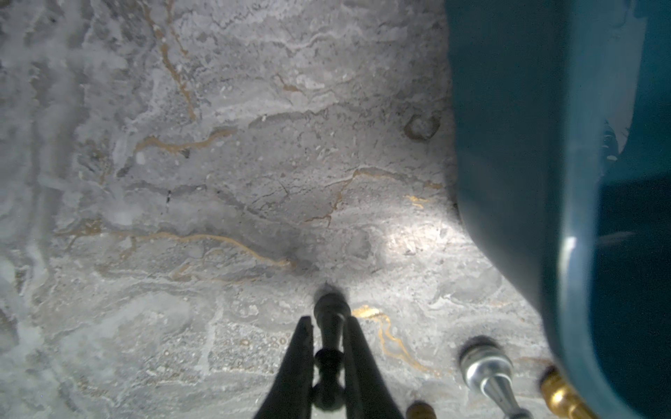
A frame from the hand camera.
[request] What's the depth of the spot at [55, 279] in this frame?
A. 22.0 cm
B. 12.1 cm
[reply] B
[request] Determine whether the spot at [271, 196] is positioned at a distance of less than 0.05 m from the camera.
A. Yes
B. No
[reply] B
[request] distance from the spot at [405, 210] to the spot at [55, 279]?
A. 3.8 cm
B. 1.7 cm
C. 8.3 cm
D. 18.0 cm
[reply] D
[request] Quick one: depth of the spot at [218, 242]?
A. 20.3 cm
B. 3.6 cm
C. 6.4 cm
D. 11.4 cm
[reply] D
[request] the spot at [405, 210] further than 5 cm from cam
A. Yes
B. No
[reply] A
